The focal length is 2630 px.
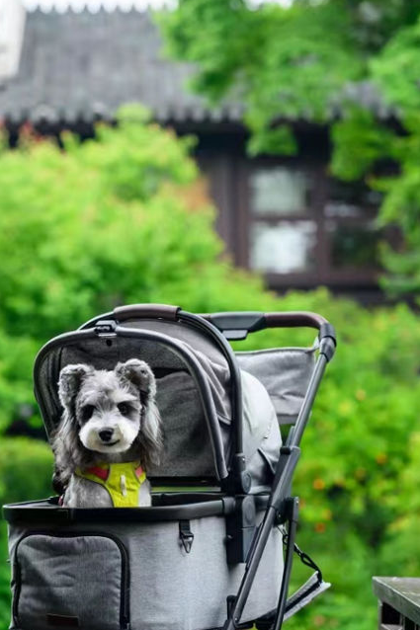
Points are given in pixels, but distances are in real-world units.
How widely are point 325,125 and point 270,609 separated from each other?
1849cm

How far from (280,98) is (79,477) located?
47.0 feet

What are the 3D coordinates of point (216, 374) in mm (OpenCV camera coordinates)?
(19, 161, 7084)

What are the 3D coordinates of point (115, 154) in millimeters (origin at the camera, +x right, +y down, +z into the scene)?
(-783, -1326, 21672)

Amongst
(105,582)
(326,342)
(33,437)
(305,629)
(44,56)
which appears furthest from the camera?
(44,56)

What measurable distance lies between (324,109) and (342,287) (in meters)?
3.60

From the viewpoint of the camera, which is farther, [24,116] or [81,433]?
[24,116]

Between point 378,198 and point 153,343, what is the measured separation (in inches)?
790

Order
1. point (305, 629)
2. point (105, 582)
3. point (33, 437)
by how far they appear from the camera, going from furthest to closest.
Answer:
1. point (33, 437)
2. point (305, 629)
3. point (105, 582)

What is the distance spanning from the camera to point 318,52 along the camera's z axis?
20.0 m

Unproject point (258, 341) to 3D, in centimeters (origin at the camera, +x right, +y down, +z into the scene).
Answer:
(38, 20, 2050)

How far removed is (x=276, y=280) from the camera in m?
26.4

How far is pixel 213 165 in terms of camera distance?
26.7 metres

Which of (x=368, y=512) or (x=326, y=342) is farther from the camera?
(x=368, y=512)

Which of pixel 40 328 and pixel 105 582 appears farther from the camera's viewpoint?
pixel 40 328

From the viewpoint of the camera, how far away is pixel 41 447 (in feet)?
69.7

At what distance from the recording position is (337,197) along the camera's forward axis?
27071 millimetres

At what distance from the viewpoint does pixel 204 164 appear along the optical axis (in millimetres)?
26669

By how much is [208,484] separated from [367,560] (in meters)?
12.1

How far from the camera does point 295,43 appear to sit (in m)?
20.1

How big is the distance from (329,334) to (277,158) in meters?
18.9

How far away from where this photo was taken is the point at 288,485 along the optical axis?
23.9 ft

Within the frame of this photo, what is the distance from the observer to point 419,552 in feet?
58.8
